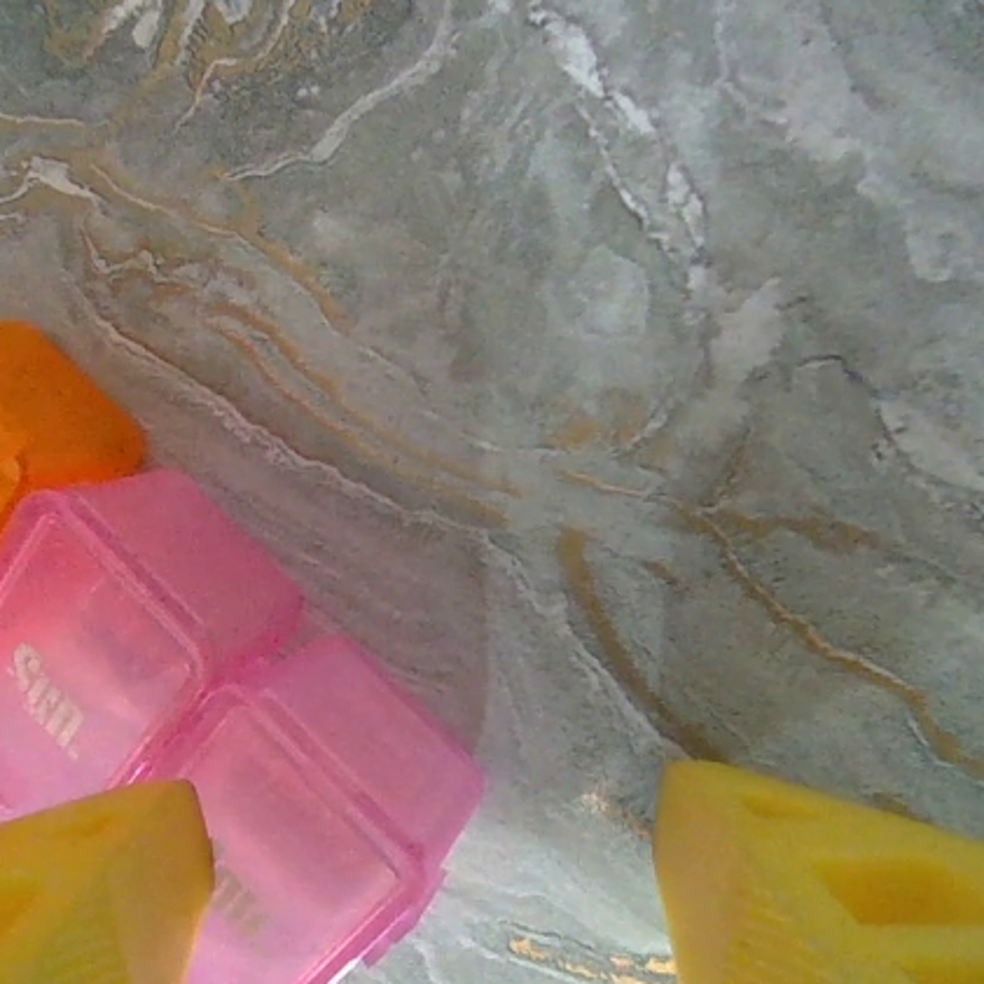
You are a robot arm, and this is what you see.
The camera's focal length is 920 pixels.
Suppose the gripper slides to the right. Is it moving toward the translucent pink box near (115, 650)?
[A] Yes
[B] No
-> B
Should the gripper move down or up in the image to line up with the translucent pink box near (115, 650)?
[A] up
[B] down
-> A
